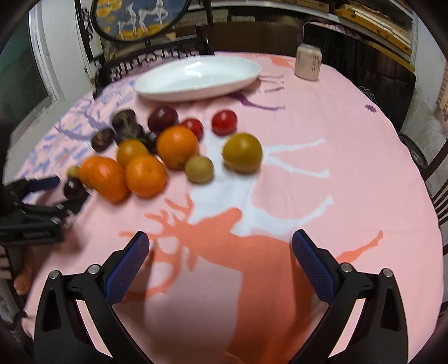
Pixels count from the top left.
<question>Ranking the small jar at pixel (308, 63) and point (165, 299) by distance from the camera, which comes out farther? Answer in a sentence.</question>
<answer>Looking at the small jar at pixel (308, 63) and point (165, 299), the one further back is the small jar at pixel (308, 63).</answer>
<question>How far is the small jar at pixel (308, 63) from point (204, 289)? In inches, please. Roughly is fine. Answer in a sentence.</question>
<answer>Measured point to point, the small jar at pixel (308, 63) and point (204, 289) are 18 in apart.</answer>
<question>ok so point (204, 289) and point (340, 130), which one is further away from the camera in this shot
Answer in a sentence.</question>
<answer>Checking point (204, 289) against point (340, 130), the farther from the camera turns out to be point (340, 130).</answer>
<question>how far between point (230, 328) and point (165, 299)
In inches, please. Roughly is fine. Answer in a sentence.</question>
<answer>The distance from point (230, 328) to point (165, 299) is 2 in.</answer>
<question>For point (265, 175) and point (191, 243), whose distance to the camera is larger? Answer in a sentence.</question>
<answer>In terms of distance to the camera, between point (265, 175) and point (191, 243) the larger belongs to point (265, 175).</answer>
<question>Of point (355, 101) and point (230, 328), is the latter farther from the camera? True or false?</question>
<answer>false</answer>
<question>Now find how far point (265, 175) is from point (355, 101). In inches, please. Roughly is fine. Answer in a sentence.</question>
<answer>The estimated distance from point (265, 175) to point (355, 101) is 13 in.</answer>
